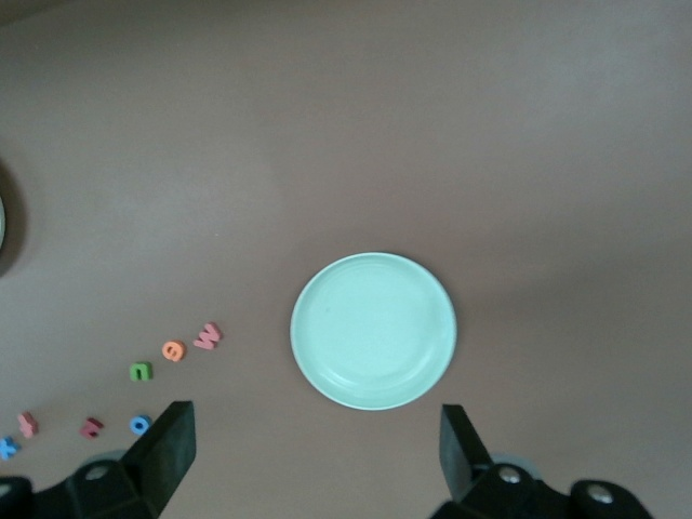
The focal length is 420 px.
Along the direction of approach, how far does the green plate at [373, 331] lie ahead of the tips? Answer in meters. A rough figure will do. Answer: Approximately 0.36 m
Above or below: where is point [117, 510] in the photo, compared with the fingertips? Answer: Below
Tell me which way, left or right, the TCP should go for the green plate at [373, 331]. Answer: Right
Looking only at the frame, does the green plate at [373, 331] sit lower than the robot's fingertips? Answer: No
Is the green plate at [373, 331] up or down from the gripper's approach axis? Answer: Down
